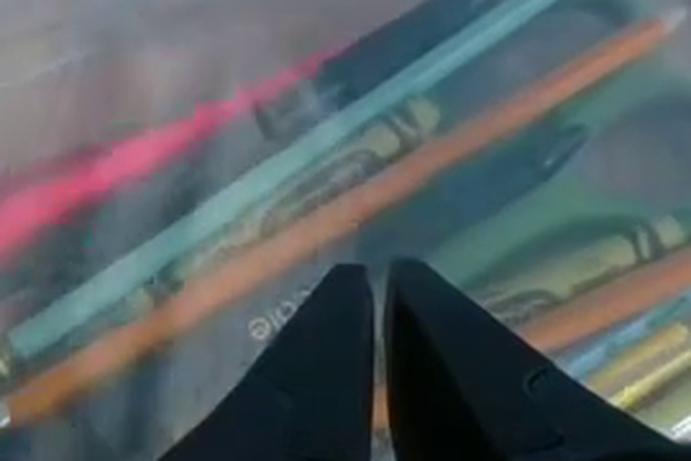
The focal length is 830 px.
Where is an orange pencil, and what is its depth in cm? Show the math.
Location: (336, 218)
Opposite edges: (12, 412), (684, 10)
Size in the image = √((684 − 12)² + (412 − 10)²) = 783 px
True size ≈ 18.9 cm
Distance from the camera = focal length × true size ÷ size in the image = 830 × 18.9 ÷ 783 = 20.0 cm
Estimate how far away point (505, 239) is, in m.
0.183
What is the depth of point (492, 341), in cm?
7.9
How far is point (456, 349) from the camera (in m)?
0.076
